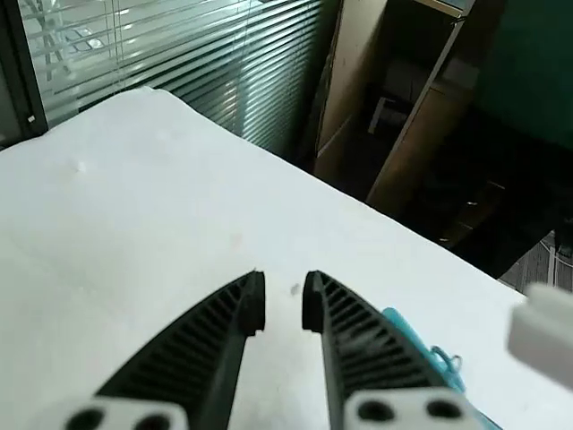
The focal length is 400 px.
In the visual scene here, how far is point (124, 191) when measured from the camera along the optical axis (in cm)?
50.6

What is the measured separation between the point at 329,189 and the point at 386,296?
0.589 ft

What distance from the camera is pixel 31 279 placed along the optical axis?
1.324 ft

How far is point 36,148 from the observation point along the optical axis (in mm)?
527

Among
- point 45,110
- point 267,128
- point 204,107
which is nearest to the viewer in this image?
point 45,110

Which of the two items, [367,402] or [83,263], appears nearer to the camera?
[367,402]

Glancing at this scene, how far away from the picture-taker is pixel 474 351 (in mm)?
439

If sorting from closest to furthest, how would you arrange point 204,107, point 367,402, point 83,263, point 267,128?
point 367,402
point 83,263
point 204,107
point 267,128

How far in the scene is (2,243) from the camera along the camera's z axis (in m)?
0.427

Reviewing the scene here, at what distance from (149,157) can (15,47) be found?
19.1cm

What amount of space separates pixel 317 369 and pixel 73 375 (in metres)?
0.217

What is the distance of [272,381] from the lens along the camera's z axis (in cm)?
37.6

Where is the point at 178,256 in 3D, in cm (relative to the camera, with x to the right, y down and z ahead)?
(-12.1, 4.8, 45.3)

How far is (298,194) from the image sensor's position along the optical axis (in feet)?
1.834

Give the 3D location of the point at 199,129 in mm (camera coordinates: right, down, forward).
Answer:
(-134, -129, 622)

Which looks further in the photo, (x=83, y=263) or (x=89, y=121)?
(x=89, y=121)

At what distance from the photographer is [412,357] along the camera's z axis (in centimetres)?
9.9

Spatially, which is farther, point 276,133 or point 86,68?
point 276,133

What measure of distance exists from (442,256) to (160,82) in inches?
21.92

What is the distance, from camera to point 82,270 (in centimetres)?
42.1

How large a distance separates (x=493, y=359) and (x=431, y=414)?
0.423m

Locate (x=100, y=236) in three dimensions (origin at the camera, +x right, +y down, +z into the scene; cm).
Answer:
(-20.8, 2.5, 45.5)

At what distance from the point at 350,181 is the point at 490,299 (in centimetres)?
129.3
